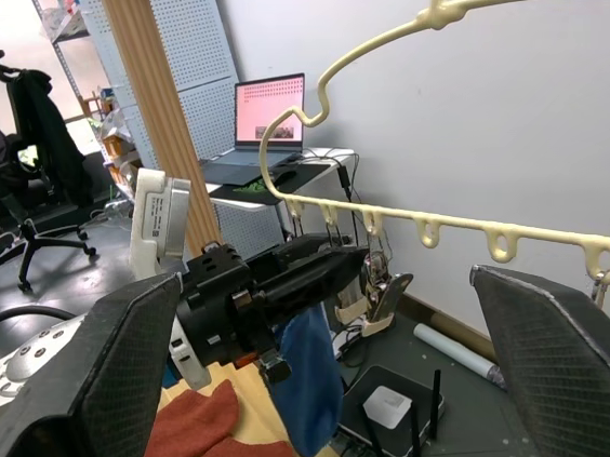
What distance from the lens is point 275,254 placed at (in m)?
0.269

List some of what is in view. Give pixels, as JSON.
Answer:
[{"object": "open laptop", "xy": [270, 109]}]

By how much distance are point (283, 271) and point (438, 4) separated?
16.1 centimetres

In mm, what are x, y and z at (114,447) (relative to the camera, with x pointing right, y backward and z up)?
(-30, -65, -35)

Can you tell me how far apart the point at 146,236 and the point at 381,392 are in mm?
1100

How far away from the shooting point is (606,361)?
0.064 metres

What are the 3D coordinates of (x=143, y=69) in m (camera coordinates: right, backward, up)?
(-0.172, -0.444, 0.168)

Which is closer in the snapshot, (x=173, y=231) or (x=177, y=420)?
(x=173, y=231)

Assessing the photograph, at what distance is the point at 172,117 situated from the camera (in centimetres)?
47.9

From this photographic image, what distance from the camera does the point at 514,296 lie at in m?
0.090

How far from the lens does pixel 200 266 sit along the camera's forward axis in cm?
23.7

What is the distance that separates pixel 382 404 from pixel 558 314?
1.177 m

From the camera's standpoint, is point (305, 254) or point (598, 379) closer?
point (598, 379)

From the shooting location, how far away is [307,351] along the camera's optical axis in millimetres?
285

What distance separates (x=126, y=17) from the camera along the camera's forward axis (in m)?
0.415

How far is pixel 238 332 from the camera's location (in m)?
0.225

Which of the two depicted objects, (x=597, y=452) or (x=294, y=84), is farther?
(x=294, y=84)
